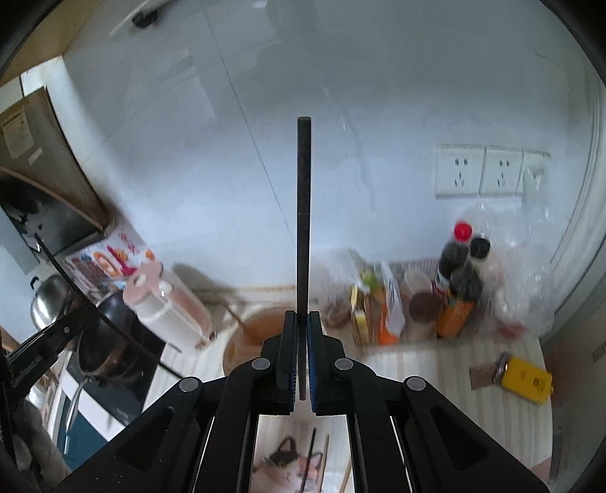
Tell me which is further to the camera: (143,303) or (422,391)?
(143,303)

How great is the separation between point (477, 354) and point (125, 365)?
881 millimetres

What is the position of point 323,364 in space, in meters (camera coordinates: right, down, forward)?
(0.009, 0.041, 0.084)

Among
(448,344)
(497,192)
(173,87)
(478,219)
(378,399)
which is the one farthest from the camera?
(448,344)

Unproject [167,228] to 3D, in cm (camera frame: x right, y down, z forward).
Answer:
(-30.8, -6.6, 47.2)

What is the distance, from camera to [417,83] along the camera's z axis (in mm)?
214

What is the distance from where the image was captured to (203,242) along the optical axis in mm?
492

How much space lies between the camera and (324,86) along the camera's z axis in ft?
0.80

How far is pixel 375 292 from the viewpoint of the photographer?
15.58 inches

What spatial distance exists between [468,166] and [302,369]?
1.210 ft

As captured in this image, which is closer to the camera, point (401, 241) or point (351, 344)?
point (401, 241)

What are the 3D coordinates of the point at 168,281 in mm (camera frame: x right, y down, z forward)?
(-271, 49, 422)

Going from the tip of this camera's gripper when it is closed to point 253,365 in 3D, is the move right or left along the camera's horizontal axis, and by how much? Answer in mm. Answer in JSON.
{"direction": "left", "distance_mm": 19}

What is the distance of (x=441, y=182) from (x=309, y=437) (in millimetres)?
508

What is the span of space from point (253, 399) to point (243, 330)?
0.27 meters

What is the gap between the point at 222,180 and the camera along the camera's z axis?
0.37m

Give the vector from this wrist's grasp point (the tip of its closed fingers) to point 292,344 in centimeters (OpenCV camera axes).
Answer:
(-0.5, 0.0, -3.4)

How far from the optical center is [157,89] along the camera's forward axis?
24.4 centimetres

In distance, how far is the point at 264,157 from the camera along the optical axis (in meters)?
0.33

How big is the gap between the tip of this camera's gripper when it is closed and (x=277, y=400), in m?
0.06

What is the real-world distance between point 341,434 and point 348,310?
265 millimetres

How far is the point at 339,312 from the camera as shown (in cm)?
50.4

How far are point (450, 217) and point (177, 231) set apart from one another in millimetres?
566

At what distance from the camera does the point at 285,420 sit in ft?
1.26

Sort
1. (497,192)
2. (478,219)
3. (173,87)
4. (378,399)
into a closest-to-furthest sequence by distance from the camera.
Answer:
1. (378,399)
2. (173,87)
3. (497,192)
4. (478,219)

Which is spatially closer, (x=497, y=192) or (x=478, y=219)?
(x=497, y=192)

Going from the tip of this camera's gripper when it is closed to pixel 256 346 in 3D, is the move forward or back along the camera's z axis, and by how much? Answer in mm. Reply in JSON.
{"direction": "forward", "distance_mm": 171}
